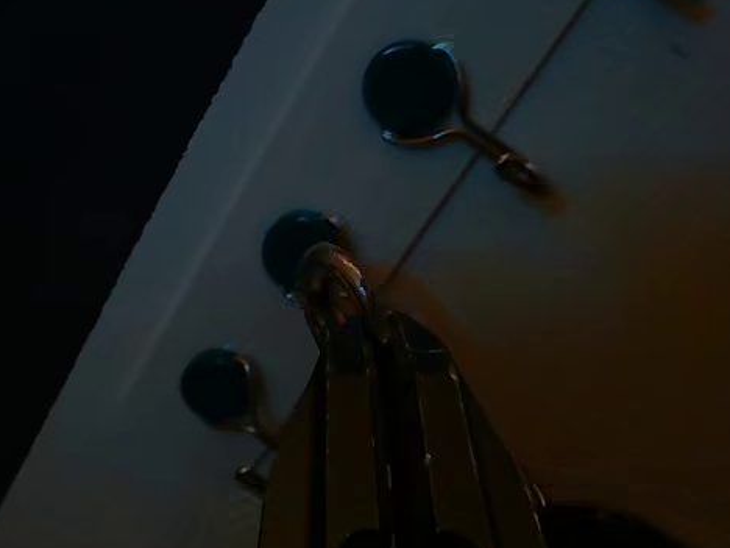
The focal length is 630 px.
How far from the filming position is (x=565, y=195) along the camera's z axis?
128 millimetres

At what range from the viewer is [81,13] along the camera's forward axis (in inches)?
6.07

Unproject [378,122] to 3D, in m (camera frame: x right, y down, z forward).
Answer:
(0.003, -0.032, 0.133)

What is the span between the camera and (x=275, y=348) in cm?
14.9

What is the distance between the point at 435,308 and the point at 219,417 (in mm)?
67

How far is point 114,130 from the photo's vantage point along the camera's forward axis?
15.8 cm

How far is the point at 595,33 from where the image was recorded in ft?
0.396

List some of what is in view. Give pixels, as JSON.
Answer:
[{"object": "metal key ring", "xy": [333, 278]}]

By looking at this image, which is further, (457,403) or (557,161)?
(557,161)

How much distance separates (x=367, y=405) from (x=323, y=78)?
3.13 inches

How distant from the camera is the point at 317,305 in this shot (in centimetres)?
13.0

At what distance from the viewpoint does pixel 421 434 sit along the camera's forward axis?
0.256 ft

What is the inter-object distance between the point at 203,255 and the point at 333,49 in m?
0.057

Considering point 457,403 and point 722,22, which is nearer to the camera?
point 457,403

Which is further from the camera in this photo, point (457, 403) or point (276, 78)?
point (276, 78)

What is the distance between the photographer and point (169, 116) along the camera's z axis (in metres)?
0.152

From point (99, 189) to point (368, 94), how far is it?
0.256ft

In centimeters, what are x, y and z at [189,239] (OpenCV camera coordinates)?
(-4.3, -0.8, 15.1)
